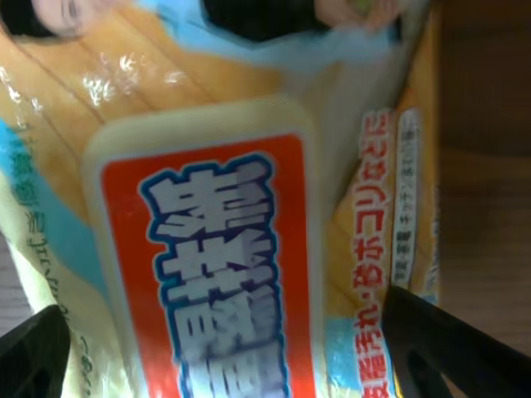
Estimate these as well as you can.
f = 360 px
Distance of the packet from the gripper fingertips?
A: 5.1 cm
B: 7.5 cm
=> A: 5.1 cm
